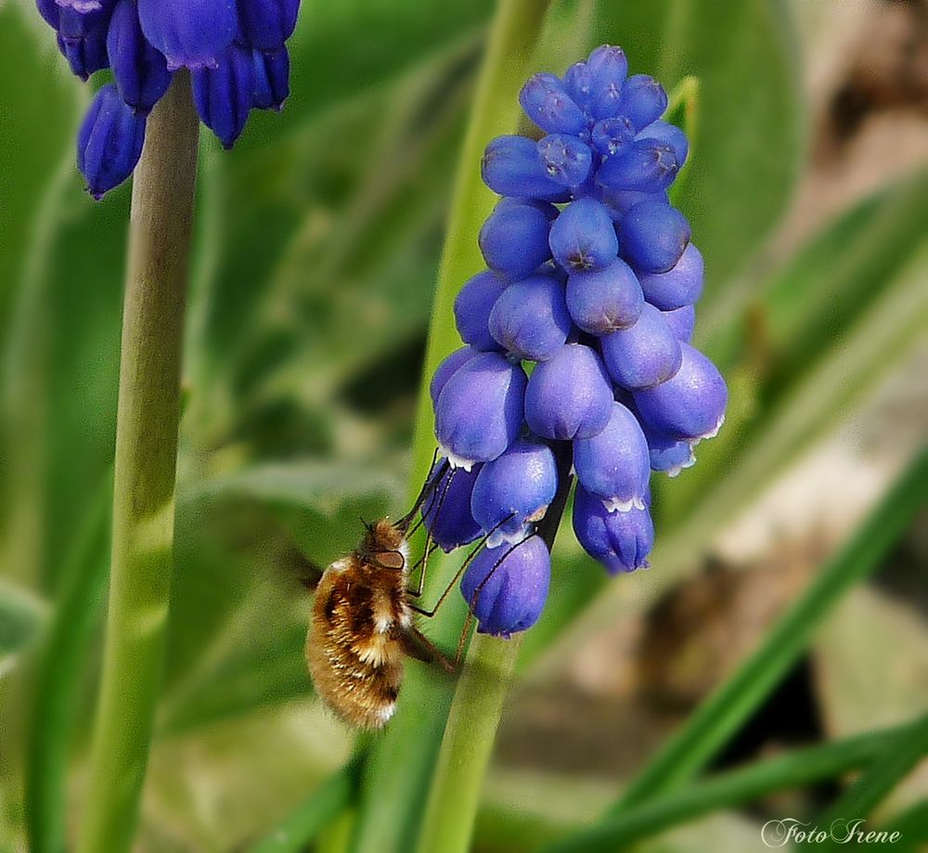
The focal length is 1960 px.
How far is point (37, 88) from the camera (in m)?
0.178
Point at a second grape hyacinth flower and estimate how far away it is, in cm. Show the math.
Pixel: (573, 338)
Edges: (527, 626), (620, 50)
Apparent span = sqrt((620 - 527)**2 + (626 - 50)**2) = 583 px
Real span ~ 3.5 cm
Depth = focal length * real span / apparent span = 1960 * 3.5 / 583 = 11.8 cm
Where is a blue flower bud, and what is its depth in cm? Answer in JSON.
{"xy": [481, 409], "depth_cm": 11.8}
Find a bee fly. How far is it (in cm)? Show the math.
Pixel: (371, 622)
Edges: (347, 720), (432, 466)
Apparent span = sqrt((432 - 347)**2 + (720 - 466)**2) = 268 px
Real span ~ 1.9 cm
Depth = focal length * real span / apparent span = 1960 * 1.9 / 268 = 13.9 cm
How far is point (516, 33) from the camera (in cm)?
13.5
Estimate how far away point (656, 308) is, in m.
0.122
